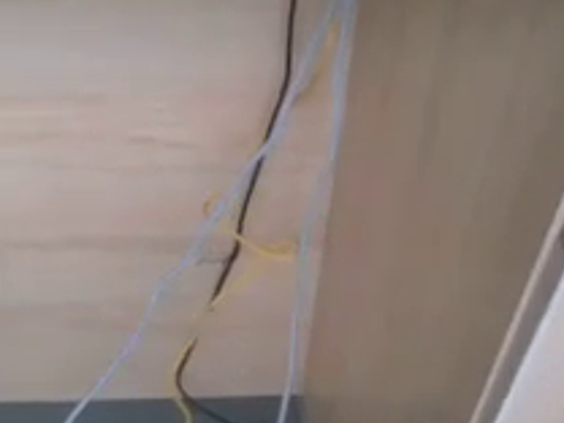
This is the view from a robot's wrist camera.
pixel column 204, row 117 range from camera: 90.8 cm
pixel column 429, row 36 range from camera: 59.4 cm
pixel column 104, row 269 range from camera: 105.1 cm
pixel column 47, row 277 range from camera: 105.5 cm
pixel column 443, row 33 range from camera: 56.6 cm
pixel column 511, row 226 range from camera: 45.6 cm
